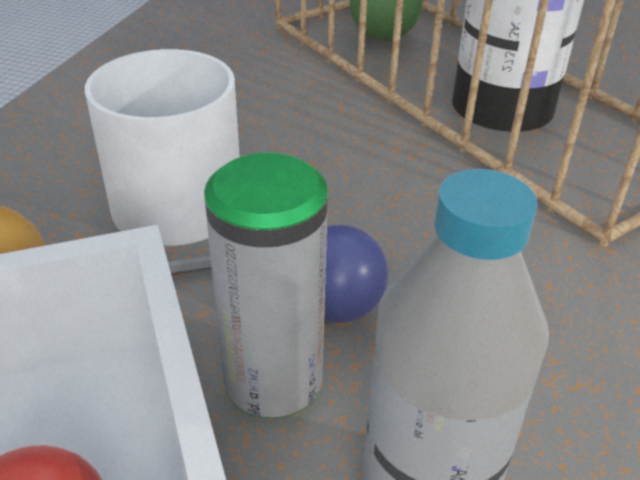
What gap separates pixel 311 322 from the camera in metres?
0.341

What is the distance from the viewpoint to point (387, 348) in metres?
0.253

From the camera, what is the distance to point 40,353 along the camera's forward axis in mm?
391

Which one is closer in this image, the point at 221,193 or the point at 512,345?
the point at 512,345

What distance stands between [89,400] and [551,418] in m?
0.242

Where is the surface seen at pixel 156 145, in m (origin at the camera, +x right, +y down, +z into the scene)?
(-0.097, -0.056, 0.431)

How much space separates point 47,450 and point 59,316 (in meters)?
0.099

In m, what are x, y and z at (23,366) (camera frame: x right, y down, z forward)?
(-0.160, 0.068, 0.393)

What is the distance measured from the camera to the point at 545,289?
456 millimetres

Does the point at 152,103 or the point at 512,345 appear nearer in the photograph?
the point at 512,345

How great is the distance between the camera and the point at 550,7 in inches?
20.91

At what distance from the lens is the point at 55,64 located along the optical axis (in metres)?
2.181

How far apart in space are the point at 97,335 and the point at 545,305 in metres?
0.264

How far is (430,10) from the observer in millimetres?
771

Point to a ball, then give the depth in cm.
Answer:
(352, 274), 39.4 cm

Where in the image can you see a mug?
(162, 149)

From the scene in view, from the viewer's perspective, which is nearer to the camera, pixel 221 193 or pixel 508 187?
pixel 508 187

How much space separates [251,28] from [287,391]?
1.586 ft

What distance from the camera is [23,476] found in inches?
10.96
